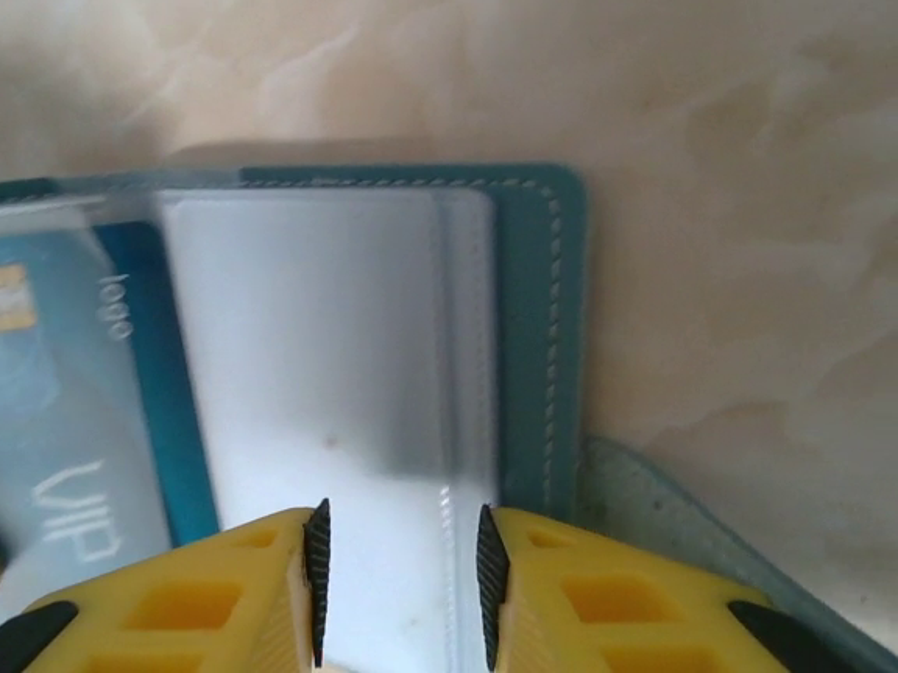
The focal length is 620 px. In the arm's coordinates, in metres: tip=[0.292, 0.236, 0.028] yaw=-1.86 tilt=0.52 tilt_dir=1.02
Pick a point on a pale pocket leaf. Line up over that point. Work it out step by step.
Pale pocket leaf: pixel (323, 348)
Where the gripper would land: (450, 480)
Error right in the image ≈ -0.023 m
Error up in the image ≈ 0.021 m
Image right, in the arm's axes = (cos(yaw), sin(yaw)) = (cos(-1.86), sin(-1.86)) = (-0.285, -0.958)
Image up, in the arm's axes = (-sin(yaw), cos(yaw)) = (0.958, -0.285)
Move = error right × image right + error up × image up = -0.023 × (-0.285, -0.958) + 0.021 × (0.958, -0.285) = (0.027, 0.016) m
Goal = tip + move = (0.292, 0.236) + (0.027, 0.016) = (0.319, 0.252) m
Distance to move = √(0.027² + 0.016²) = 0.031 m
Lined up before the move (within 0.02 m)? 0.031 ≥ 0.02, so no
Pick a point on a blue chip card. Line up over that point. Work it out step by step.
Blue chip card: pixel (58, 394)
Where the gripper would land: (450, 480)
Error right in the image ≈ -0.063 m
Error up in the image ≈ 0.015 m
Image right, in the arm's axes = (cos(yaw), sin(yaw)) = (cos(-1.86), sin(-1.86)) = (-0.285, -0.958)
Image up, in the arm's axes = (-sin(yaw), cos(yaw)) = (0.958, -0.285)
Move = error right × image right + error up × image up = -0.063 × (-0.285, -0.958) + 0.015 × (0.958, -0.285) = (0.032, 0.056) m
Goal = tip + move = (0.292, 0.236) + (0.032, 0.056) = (0.324, 0.292) m
Distance to move = √(0.032² + 0.056²) = 0.064 m
Lined up before the move (within 0.02 m)? 0.064 ≥ 0.02, so no
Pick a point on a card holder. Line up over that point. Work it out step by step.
Card holder: pixel (540, 317)
Where the gripper would land: (450, 480)
Error right in the image ≈ 0.013 m
Error up in the image ≈ 0.032 m
Image right, in the arm's axes = (cos(yaw), sin(yaw)) = (cos(-1.86), sin(-1.86)) = (-0.285, -0.958)
Image up, in the arm's axes = (-sin(yaw), cos(yaw)) = (0.958, -0.285)
Move = error right × image right + error up × image up = 0.013 × (-0.285, -0.958) + 0.032 × (0.958, -0.285) = (0.027, -0.022) m
Goal = tip + move = (0.292, 0.236) + (0.027, -0.022) = (0.319, 0.214) m
Distance to move = √(0.027² + (-0.022)²) = 0.035 m
Lined up before the move (within 0.02 m)? 0.035 ≥ 0.02, so no
